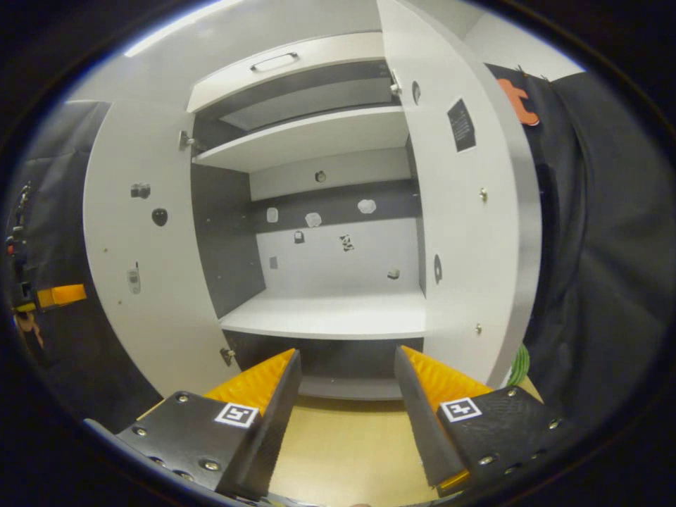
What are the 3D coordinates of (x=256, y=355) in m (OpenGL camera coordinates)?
(-0.249, -0.350, -0.586)

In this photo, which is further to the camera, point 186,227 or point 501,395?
point 186,227

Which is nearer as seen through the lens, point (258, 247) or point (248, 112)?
point (248, 112)

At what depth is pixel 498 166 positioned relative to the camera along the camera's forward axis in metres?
0.08

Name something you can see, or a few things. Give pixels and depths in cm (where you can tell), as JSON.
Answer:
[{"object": "bare shelves", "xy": [328, 313], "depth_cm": 53.3}, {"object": "dark handle", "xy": [275, 62]}]

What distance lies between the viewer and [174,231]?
0.36 meters

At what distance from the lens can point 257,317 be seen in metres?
0.53

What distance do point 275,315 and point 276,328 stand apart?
0.213 ft

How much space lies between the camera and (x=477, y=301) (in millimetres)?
137

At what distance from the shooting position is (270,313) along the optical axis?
1.797 ft

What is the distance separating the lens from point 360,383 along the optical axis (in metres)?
0.61

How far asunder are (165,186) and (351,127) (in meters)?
0.39

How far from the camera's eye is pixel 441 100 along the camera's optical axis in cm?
12.6

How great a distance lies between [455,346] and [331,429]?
1.999ft

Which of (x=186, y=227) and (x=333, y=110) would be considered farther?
(x=333, y=110)

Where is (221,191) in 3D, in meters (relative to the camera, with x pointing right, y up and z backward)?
(-0.298, 0.180, -0.503)

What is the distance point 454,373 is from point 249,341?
609 mm

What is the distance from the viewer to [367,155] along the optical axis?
550 millimetres
